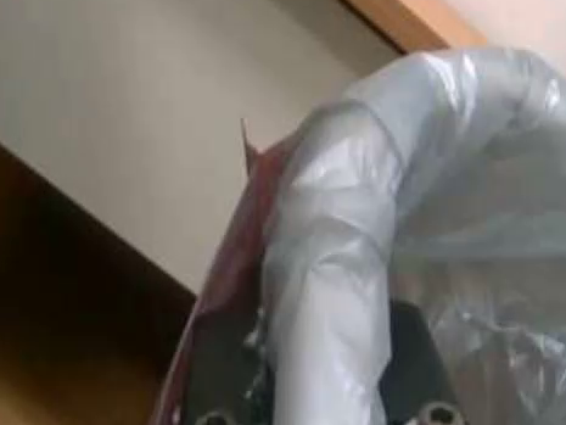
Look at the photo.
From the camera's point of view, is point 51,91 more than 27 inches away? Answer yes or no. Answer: No
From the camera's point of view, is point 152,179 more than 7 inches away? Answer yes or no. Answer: Yes
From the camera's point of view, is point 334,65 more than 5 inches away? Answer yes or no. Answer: Yes
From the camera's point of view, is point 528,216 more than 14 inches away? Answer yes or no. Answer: No
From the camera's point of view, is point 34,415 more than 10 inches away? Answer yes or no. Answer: Yes
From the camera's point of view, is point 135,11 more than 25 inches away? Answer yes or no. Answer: No
